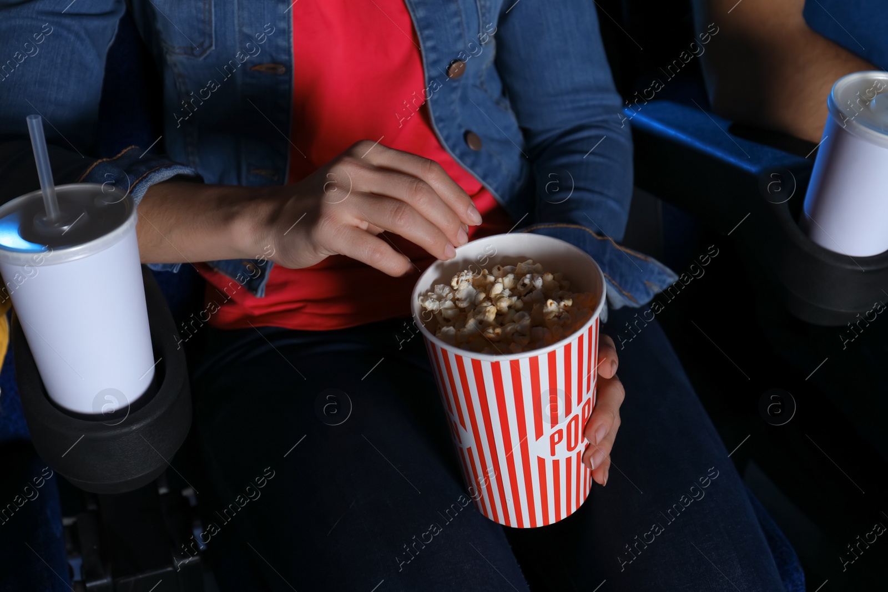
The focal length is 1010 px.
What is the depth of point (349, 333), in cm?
87.8
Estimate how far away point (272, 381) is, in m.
0.84
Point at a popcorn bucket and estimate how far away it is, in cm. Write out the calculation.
Location: (520, 392)
Edge pixels: (513, 235), (526, 525)
Size in pixels = √((526 − 513)² + (525 − 235)²) = 290 px
Actual size ≈ 20.7 cm
Depth = focal length × actual size / size in pixels = 1010 × 20.7 / 290 = 72.1 cm
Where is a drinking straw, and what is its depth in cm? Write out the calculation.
Location: (44, 167)
Edge pixels: (33, 115), (54, 222)
Size in pixels = √((54 − 33)² + (222 − 115)²) = 109 px
Actual size ≈ 6.5 cm
Depth = focal length × actual size / size in pixels = 1010 × 6.5 / 109 = 60.2 cm
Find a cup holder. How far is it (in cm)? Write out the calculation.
Location: (122, 430)
Edge pixels: (47, 463), (184, 362)
Size in pixels = √((184 − 47)² + (463 − 362)²) = 170 px
Actual size ≈ 11.6 cm
Depth = focal length × actual size / size in pixels = 1010 × 11.6 / 170 = 68.9 cm
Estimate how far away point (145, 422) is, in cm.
67.6
